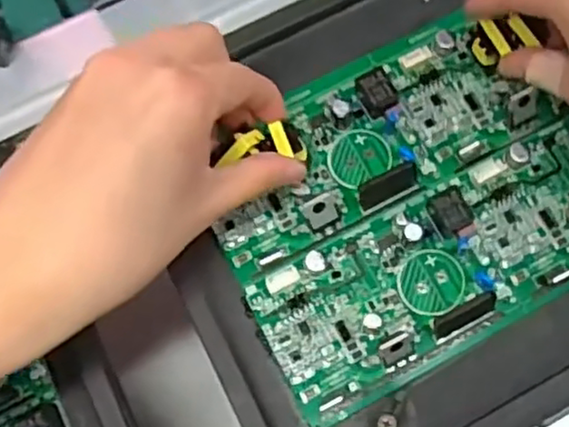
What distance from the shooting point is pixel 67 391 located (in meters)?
0.315

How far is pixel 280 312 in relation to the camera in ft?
1.025

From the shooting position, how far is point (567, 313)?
0.295m

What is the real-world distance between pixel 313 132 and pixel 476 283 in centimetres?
10.9

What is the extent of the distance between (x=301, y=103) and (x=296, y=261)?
82 mm

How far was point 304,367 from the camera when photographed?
30.4 cm

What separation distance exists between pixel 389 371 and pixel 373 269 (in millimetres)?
47

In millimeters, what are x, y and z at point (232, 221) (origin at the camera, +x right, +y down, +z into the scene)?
(-24, 4, 328)

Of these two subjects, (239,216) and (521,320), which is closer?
(521,320)

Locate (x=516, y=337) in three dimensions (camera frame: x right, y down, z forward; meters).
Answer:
(0.105, 0.056, 0.296)

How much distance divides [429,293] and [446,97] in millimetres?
100

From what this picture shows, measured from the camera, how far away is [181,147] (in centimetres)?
24.2

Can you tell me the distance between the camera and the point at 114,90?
234 mm

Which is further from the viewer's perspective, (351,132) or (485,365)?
(351,132)

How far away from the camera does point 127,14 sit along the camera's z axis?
36.8cm

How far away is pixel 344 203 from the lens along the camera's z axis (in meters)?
0.325

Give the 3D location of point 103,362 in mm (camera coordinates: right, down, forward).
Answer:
(-78, 65, 306)

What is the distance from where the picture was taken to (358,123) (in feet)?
1.102

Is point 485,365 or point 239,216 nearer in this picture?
point 485,365

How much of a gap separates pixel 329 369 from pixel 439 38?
17.0 cm
